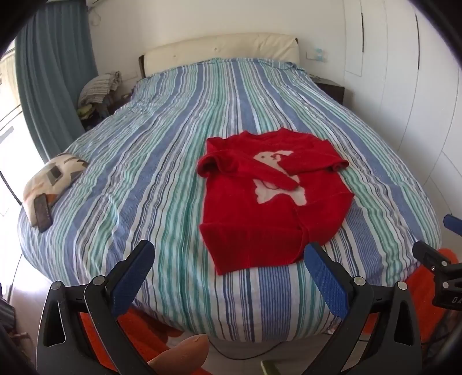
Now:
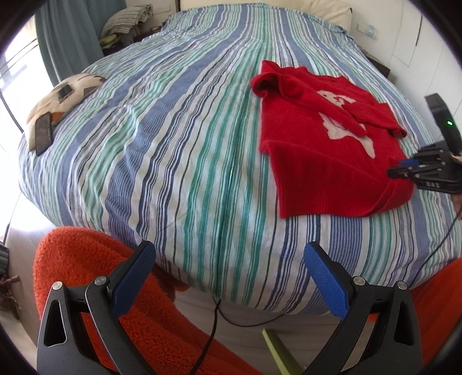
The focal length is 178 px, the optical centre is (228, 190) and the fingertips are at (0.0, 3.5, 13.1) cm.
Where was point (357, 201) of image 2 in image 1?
[279, 253]
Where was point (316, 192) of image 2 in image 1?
[241, 254]
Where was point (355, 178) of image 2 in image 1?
[275, 236]
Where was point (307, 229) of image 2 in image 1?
[239, 280]
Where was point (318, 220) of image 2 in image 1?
[248, 273]
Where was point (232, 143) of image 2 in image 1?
[183, 226]
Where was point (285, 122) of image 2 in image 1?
[222, 199]
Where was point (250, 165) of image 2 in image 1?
[196, 240]
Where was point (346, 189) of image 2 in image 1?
[266, 246]
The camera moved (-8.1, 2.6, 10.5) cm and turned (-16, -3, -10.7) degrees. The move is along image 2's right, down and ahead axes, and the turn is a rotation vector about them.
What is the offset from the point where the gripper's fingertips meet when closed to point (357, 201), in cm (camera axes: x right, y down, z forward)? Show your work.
Match in image 1: (279, 253)
Lens distortion: too large to triangulate
Depth ≈ 18.7 cm
Right of the camera ≈ 16.8 cm
Down from the camera ≈ 1.4 cm
From the fingertips = (right, down, depth) - fingertips = (16.8, 1.4, 18.7) - (0.0, 3.5, 13.1) = (16.8, -2.1, 5.6) cm
Between the fingers? no
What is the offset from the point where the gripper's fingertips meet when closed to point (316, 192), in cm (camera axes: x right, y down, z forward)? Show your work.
Match in image 1: (241, 254)
Lens distortion: too large to triangulate
Depth ≈ 19.3 cm
Right of the camera ≈ 10.4 cm
Down from the camera ≈ 0.2 cm
From the fingertips = (right, down, depth) - fingertips = (10.4, 0.2, 19.3) - (0.0, 3.5, 13.1) = (10.4, -3.3, 6.2) cm
Between the fingers? no
